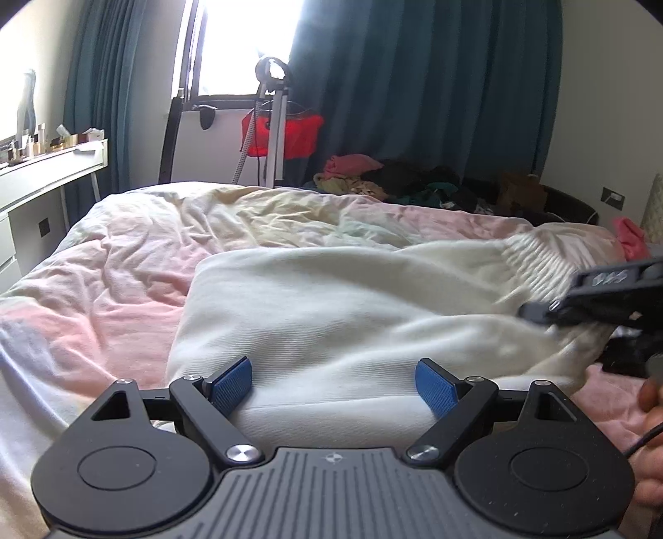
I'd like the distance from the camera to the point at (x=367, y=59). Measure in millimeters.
About 1315 mm.
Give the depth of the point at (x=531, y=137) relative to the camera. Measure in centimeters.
About 161 cm.
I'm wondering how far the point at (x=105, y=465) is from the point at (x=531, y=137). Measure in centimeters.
About 237 cm.
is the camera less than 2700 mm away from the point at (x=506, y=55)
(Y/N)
Y.
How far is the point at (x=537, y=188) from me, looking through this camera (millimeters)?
About 1451 mm.
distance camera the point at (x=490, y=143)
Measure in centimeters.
About 163 cm.
